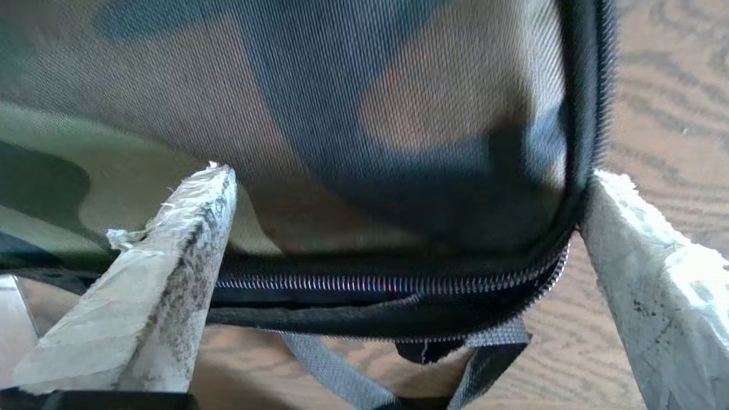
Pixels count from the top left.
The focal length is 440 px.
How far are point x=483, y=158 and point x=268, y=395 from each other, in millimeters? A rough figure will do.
379mm
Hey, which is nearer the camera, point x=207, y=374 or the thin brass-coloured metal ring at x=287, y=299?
I can't see the thin brass-coloured metal ring here.
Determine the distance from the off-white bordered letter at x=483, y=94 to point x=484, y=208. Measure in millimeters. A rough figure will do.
I can't find the off-white bordered letter in this picture.
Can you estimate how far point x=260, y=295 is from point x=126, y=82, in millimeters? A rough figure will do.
84mm
